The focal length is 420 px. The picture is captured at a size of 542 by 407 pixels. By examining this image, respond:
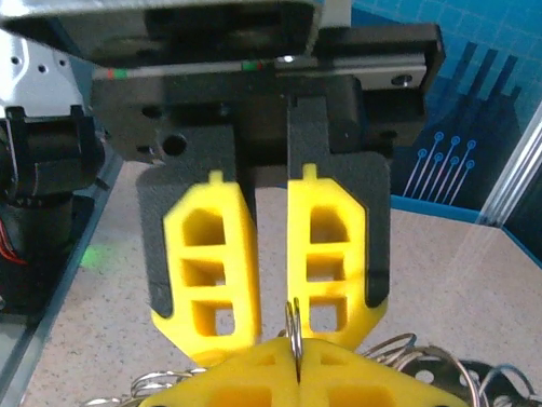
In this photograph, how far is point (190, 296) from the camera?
0.363ft

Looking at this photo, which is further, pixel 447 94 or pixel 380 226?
pixel 447 94

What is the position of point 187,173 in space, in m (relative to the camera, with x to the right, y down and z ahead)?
(-0.022, -0.008, 0.112)

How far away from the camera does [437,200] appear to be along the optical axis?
0.853 m

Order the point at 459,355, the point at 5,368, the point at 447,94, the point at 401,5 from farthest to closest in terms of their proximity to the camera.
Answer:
the point at 447,94
the point at 401,5
the point at 459,355
the point at 5,368

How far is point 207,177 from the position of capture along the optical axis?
11.2cm

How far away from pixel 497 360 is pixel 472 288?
13.6cm

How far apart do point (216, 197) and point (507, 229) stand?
891 mm

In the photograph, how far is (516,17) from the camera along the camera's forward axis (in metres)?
0.681

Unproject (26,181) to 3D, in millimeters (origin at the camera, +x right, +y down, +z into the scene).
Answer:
(-200, -18, 355)

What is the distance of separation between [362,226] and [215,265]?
4.0 centimetres

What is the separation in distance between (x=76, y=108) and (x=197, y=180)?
0.304 m

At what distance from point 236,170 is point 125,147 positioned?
1.48 inches

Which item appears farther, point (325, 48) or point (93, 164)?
point (93, 164)

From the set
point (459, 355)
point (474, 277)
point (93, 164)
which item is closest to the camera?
point (93, 164)

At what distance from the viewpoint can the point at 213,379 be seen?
0.237 ft

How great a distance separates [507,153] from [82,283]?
0.784 metres

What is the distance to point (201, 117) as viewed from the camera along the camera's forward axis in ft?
0.388

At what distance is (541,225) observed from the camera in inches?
30.11

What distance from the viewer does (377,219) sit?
10.9 centimetres

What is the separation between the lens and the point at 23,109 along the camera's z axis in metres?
0.341

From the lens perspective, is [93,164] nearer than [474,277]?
Yes

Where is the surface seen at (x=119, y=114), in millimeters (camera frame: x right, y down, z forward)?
(-40, -24, 115)
